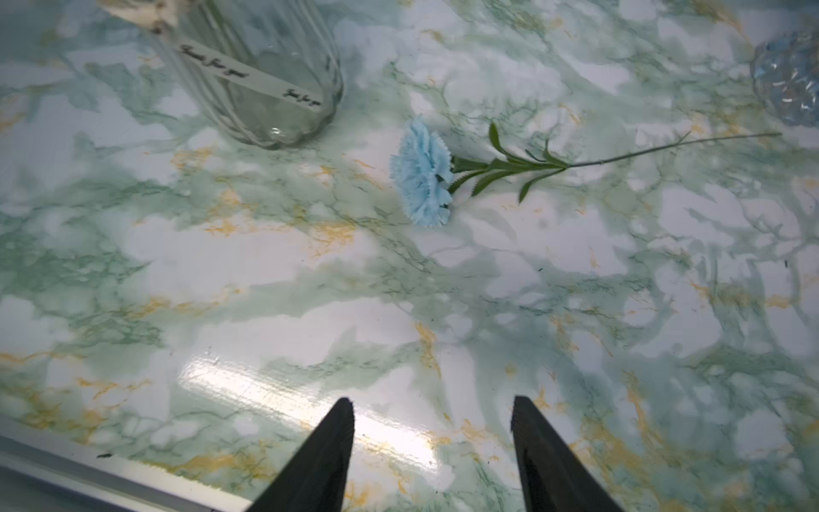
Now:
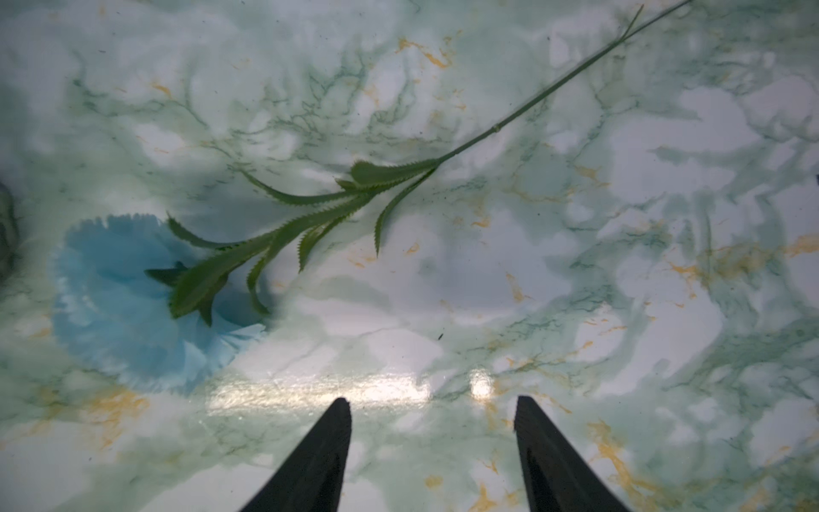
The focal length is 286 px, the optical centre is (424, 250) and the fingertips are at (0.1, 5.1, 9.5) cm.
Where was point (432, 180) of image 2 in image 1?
[558, 177]
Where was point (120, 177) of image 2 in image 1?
[392, 112]
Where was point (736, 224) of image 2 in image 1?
[733, 271]
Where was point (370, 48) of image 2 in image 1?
[542, 101]
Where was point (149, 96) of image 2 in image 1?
[424, 81]
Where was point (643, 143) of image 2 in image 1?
[681, 202]
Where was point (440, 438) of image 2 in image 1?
[523, 339]
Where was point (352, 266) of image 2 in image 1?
[500, 206]
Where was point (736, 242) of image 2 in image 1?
[733, 283]
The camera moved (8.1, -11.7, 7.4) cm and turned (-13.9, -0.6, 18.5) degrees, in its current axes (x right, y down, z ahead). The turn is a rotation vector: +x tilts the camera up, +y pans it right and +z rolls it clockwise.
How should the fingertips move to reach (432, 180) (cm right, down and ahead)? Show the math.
Match in image 1: (558, 177)
Lens distortion: small
Without the rotation = (558, 177) rotated by (13.9, 0.6, -18.5) degrees = (532, 51)
Shift in y = 51 - 180 = -129 px
Pixels from centre = 51 - 250 = -199 px
Depth = (focal length * move down - pixels from centre * move ahead) / shift = (286 * (-11.7) - (-199) * 7.4) / (-129) = (-3346.2 - (-1472.6)) / (-129) = -1873.6 / (-129) = 14.5 cm
Right of the camera: about 0.4 cm
Down from the camera: about -3.3 cm
From the fingertips = (right, down, depth) - fingertips = (0.4, -3.3, 14.5) - (0.1, 5.1, 9.5) = (0.3, -8.4, 5.0) cm
Between the fingers? no
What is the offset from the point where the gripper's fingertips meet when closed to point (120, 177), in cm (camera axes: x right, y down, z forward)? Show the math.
Match in image 1: (392, 112)
Lens distortion: small
Without the rotation = (392, 112) rotated by (13.9, 0.6, -18.5) degrees = (329, 36)
Shift in x = 329 - 120 = 209 px
Pixels from centre = 329 - 424 = -95 px
Depth = (focal length * move right - pixels from centre * move ahead) / shift = (286 * 8.1 - (-95) * 7.4) / 209 = (2316.6 - (-703)) / 209 = 3019.6 / 209 = 14.4 cm
Right of the camera: about -15.4 cm
Down from the camera: about -3.4 cm
From the fingertips = (right, down, depth) - fingertips = (-15.4, -3.4, 14.4) - (0.1, 5.1, 9.5) = (-15.5, -8.5, 4.9) cm
Between the fingers? no
